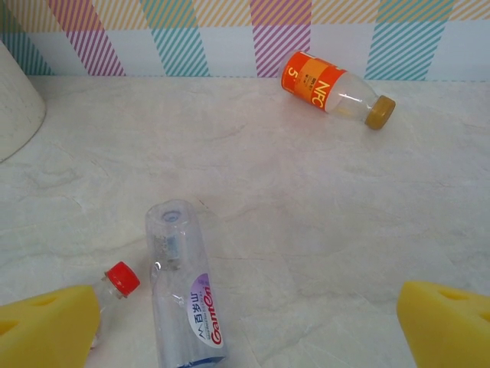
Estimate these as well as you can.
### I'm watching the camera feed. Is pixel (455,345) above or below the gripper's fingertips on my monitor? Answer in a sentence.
Pixel (455,345) appears below the gripper's fingertips in the photo.

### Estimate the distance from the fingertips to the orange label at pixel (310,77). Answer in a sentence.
The orange label at pixel (310,77) sits 364 mm from the gripper's fingertips.

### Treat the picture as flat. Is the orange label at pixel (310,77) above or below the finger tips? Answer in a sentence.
The orange label at pixel (310,77) appears above the finger tips in the picture.

